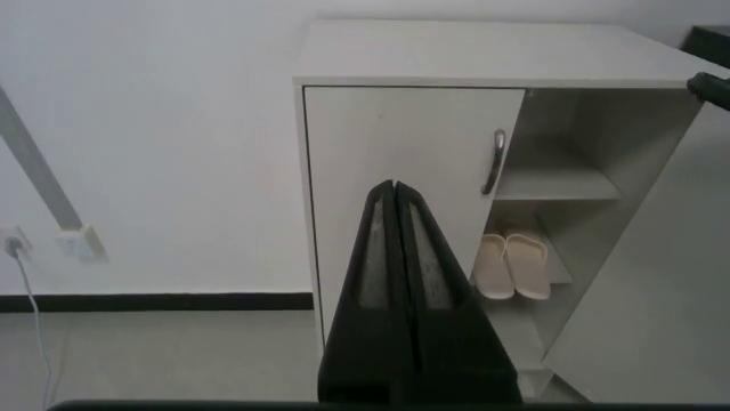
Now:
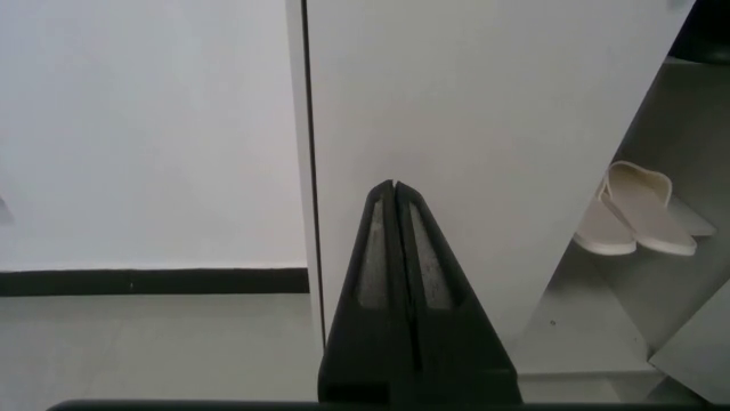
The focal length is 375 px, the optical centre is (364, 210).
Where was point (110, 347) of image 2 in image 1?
[173, 350]
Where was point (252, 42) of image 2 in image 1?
[280, 158]
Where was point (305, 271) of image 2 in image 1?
[310, 294]
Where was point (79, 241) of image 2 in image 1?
[151, 275]
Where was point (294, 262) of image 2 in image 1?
[302, 287]
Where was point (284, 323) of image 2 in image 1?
[297, 332]
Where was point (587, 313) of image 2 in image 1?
[507, 327]
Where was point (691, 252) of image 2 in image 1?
[546, 297]
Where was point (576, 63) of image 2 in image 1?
[446, 225]
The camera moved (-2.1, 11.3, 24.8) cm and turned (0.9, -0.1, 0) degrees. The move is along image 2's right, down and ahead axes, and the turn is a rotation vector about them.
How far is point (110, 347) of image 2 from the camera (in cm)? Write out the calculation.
Match in image 1: (173, 350)
Lens distortion: small
With the camera's turn undone = (173, 350) rotated by (-0.9, 0.1, 0) degrees = (173, 357)
Shift in x = 173 - 110 = 63 px
Pixels from centre = 173 - 364 = -191 px
Depth = (focal length · move right - pixels from centre · move ahead) / shift = (375 · (-2.1) - (-191) · 24.8) / 63 = (-787.5 - (-4736.8)) / 63 = 3949.3 / 63 = 62.7 cm
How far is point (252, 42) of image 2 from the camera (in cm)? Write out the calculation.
Match in image 1: (280, 158)
Lens distortion: small
With the camera's turn undone = (280, 158) rotated by (-0.9, 0.1, 0) degrees = (281, 164)
Shift in y = 164 - 42 = 122 px
Pixels from centre = 164 - 210 = -46 px
Depth = (focal length · move down - pixels from centre · move ahead) / shift = (375 · 11.3 - (-46) · 24.8) / 122 = (4237.5 - (-1140.8)) / 122 = 5378.3 / 122 = 44.1 cm
